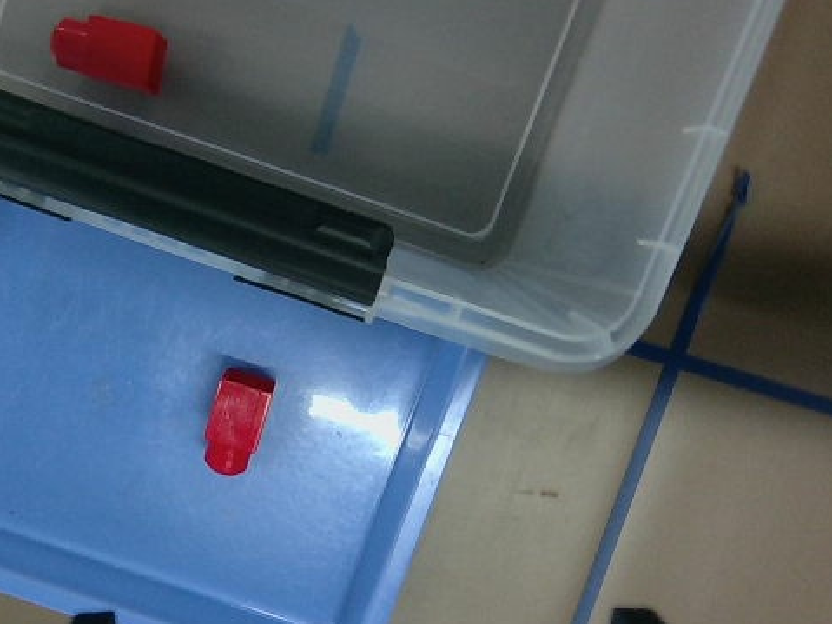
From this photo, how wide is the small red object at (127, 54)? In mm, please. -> 31 mm.
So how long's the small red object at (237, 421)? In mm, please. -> 61 mm.
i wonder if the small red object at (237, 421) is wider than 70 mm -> No.
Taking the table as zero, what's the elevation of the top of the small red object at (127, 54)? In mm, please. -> 37 mm.
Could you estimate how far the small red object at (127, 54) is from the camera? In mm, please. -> 426 mm.
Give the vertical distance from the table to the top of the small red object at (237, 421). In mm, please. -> 32 mm.
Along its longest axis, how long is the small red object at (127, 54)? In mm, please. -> 60 mm.
